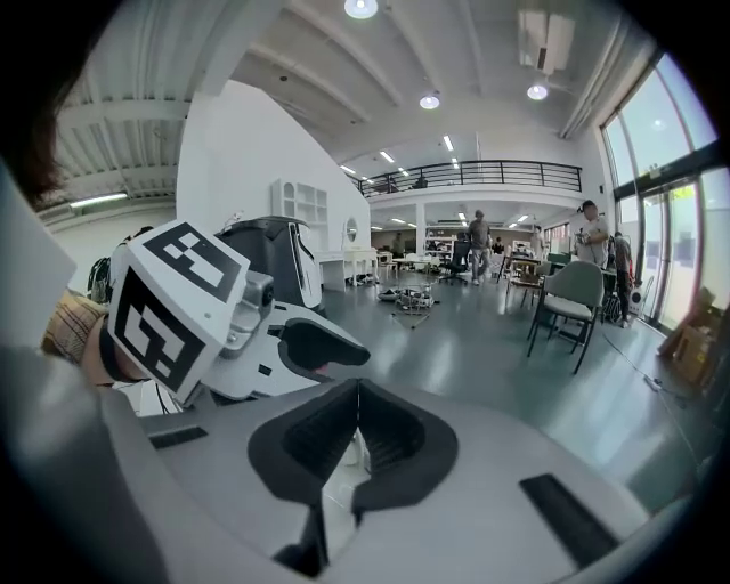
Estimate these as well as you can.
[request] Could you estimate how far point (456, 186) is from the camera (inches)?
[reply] 162.4 in
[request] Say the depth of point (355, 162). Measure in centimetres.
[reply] 697.9 cm
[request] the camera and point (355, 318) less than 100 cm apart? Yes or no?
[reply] no
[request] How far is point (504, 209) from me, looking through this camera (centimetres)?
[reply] 428.6 cm
